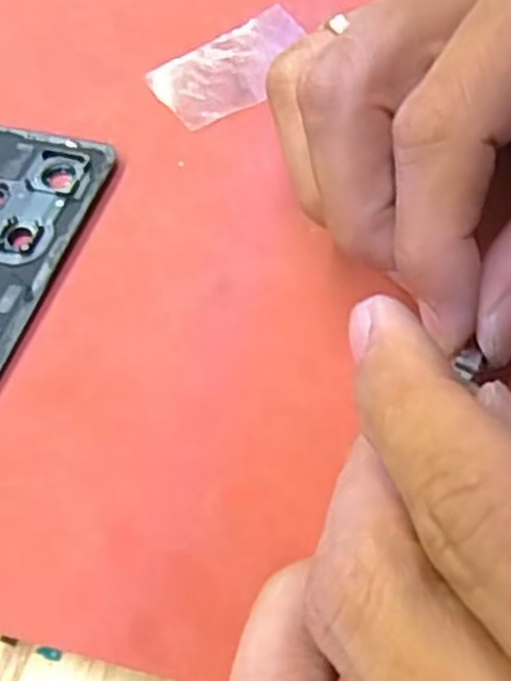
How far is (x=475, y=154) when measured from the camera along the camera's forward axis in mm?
149

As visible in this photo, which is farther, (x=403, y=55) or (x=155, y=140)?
(x=155, y=140)

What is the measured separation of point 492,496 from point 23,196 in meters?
0.158

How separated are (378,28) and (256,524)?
0.332ft

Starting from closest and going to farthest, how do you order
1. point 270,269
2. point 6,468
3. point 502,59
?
point 502,59 → point 6,468 → point 270,269

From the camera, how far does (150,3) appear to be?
10.44 inches

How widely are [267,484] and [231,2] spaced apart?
16.9cm

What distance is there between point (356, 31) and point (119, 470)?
0.333 feet

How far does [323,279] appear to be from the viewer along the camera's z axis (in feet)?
0.648

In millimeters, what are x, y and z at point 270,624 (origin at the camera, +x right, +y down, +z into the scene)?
(2, 42, 119)

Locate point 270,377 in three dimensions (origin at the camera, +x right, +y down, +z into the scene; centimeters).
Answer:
(0.3, 0.8, 18.1)

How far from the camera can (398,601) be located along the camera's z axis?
0.342ft

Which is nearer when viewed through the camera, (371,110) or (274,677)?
(274,677)

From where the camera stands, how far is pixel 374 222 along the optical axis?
0.167 metres

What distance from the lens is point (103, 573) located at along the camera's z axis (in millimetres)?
157

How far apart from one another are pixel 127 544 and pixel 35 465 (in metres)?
0.028

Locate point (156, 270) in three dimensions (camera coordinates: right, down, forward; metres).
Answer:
(-0.025, -0.018, 0.201)

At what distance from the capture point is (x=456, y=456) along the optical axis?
0.103 meters

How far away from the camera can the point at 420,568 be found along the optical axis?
0.354ft

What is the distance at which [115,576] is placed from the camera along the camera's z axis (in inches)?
6.16

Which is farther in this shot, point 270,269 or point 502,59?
point 270,269

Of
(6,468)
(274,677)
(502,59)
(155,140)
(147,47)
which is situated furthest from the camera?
(147,47)

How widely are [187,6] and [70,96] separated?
55 mm
